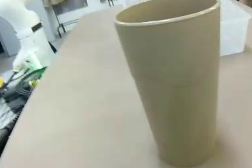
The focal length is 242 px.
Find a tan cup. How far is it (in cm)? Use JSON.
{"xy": [174, 79], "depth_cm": 17.8}
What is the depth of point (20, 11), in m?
0.734
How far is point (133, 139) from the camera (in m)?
0.303
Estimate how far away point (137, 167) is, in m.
0.264
